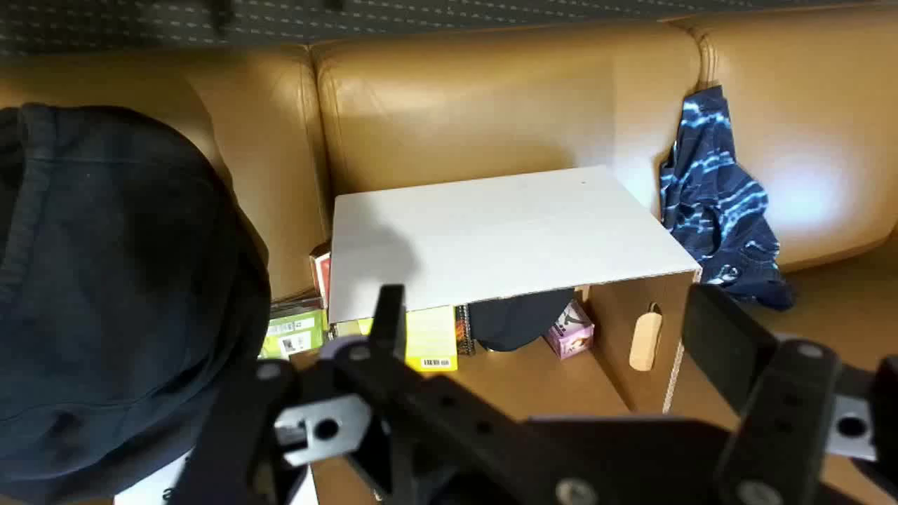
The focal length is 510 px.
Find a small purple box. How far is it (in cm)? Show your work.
Location: (572, 332)
Edge pixels: (550, 347), (588, 318)
Span in pixels = √((588 - 550)² + (347 - 318)²) = 48 px
Real span ≈ 7.7 cm
Depth = focal length · real span / span in pixels = 510 · 7.7 / 48 = 81.8 cm
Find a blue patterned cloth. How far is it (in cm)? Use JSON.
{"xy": [722, 204], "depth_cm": 88.0}
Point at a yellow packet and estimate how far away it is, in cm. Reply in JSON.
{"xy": [431, 337], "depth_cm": 76.2}
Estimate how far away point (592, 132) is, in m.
0.787
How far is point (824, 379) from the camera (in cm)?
10.5
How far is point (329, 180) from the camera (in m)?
0.740
